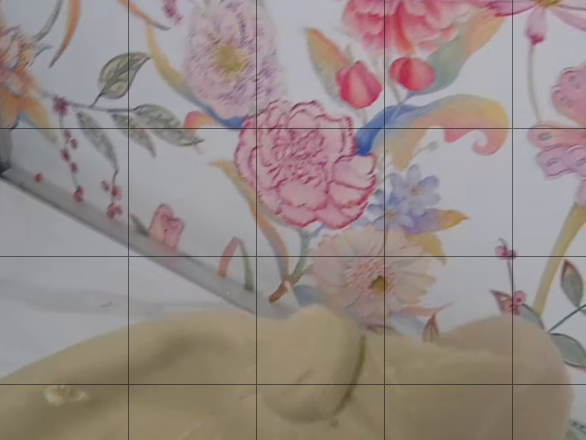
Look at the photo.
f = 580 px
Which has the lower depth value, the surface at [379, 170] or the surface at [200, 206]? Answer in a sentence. The surface at [379, 170] is in front.
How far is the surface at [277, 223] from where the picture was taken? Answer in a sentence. The camera is 64.2 cm from the surface at [277, 223].
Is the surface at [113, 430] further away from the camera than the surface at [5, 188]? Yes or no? No.
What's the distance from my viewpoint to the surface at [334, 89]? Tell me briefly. About 54.5 cm.
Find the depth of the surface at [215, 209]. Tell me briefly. Approximately 67.8 cm.
